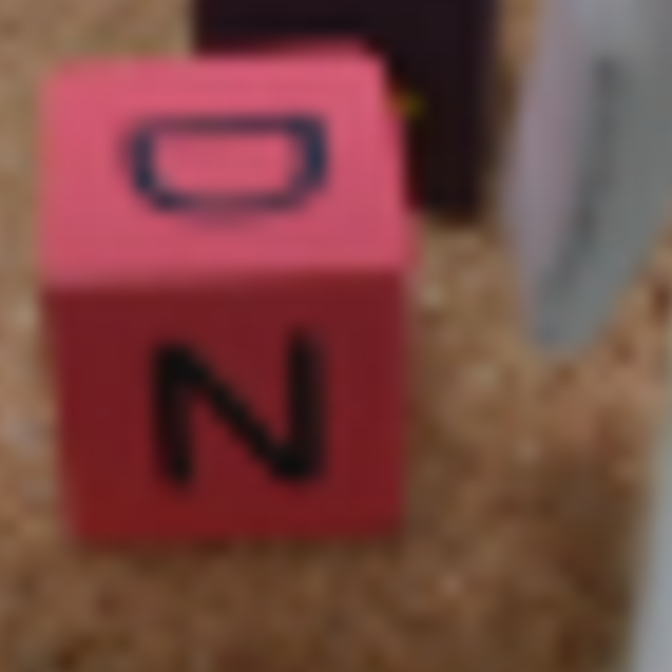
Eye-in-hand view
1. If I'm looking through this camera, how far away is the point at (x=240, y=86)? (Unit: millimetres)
approximately 196 mm
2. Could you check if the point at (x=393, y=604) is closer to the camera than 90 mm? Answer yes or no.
no
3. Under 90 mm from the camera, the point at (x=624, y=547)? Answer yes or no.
no
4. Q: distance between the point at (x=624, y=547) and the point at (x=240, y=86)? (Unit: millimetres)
approximately 60 mm
